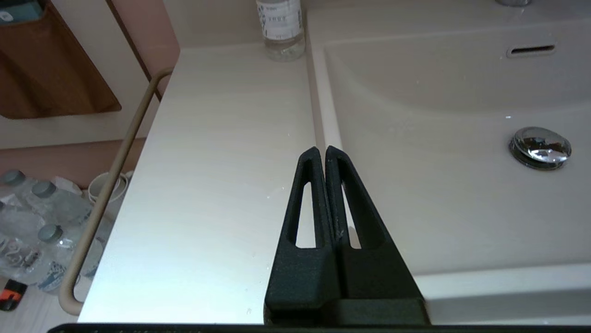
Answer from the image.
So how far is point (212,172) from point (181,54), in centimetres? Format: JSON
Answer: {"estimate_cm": 29.8}
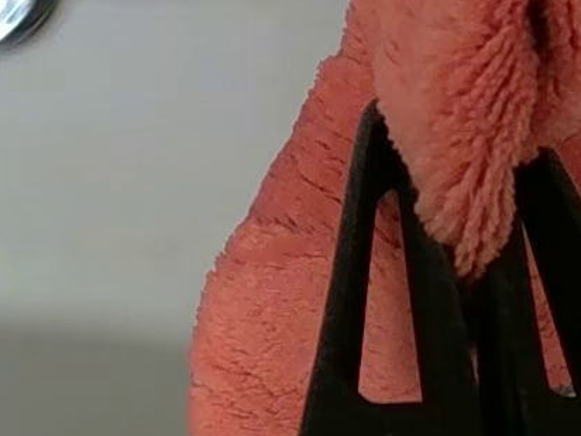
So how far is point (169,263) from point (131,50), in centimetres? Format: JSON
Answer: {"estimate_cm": 9.3}
